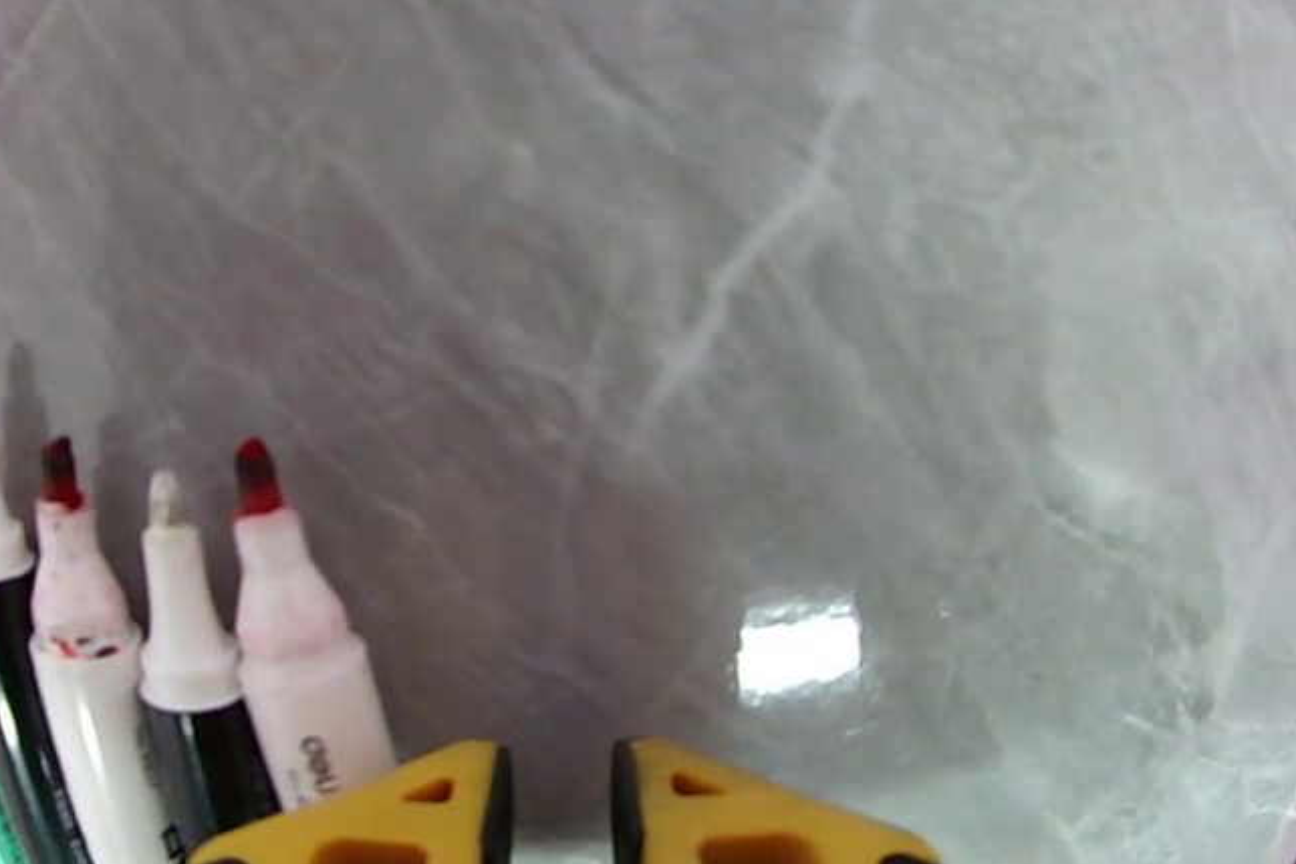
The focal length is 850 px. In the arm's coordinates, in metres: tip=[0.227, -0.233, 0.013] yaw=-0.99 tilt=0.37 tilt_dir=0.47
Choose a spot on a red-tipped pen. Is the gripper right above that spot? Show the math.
Red-tipped pen: pixel (311, 687)
Spot straight below the gripper: (585, 727)
Gap right in the image ≈ -0.031 m
Gap up in the image ≈ 0.011 m
Image right, in the arm's axes = (cos(yaw), sin(yaw)) = (cos(-0.99), sin(-0.99)) = (0.549, -0.836)
Image up, in the arm's axes = (-sin(yaw), cos(yaw)) = (0.836, 0.549)
Move = gap right · image right + gap up · image up = -0.031 · (0.549, -0.836) + 0.011 · (0.836, 0.549) = (-0.008, 0.032) m
New position = tip + move = (0.227, -0.233) + (-0.008, 0.032) = (0.219, -0.201) m
Length of the move = √((-0.008)² + 0.032²) = 0.033 m
Lined up (within 0.02 m)? 0.033 ≥ 0.02, so no
